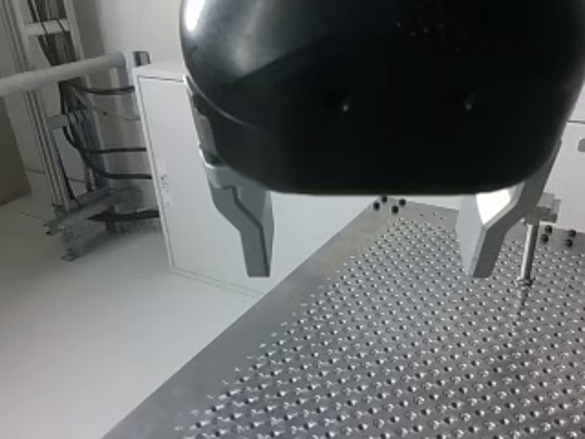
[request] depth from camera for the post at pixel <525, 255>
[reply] 0.61 meters
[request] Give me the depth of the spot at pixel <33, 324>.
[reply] 1.90 meters
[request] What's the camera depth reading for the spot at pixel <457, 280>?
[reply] 0.64 meters
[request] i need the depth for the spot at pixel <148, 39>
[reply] 1.99 meters
